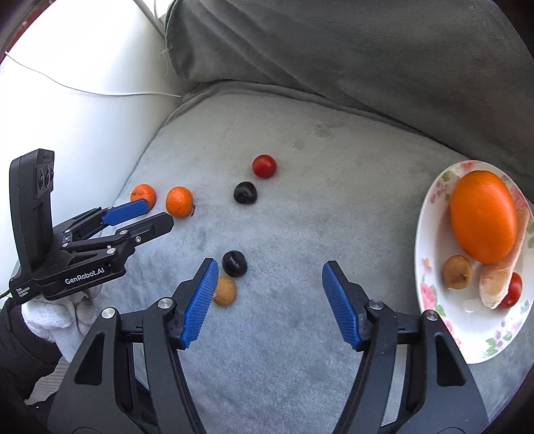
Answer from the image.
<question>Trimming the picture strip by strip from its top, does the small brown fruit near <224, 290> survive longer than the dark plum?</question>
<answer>Yes.</answer>
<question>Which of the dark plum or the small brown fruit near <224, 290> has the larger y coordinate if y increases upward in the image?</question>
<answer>The dark plum.</answer>
